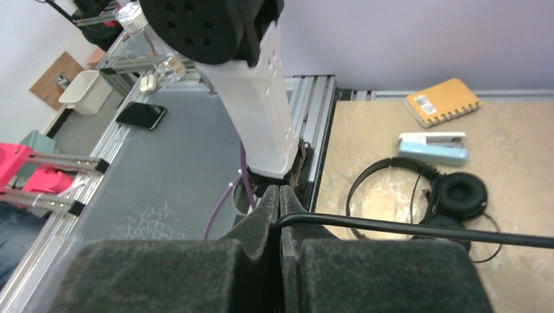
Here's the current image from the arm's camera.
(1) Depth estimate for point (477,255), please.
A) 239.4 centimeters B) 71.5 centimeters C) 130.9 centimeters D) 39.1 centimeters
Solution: D)
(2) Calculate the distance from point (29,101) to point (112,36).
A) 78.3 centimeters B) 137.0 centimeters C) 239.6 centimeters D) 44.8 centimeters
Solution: B)
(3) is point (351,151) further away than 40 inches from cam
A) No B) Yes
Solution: A)
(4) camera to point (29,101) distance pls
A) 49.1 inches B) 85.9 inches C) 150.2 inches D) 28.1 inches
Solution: B)
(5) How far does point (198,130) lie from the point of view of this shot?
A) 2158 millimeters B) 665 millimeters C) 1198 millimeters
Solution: B)
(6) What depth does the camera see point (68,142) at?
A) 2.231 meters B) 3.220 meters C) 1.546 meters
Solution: A)
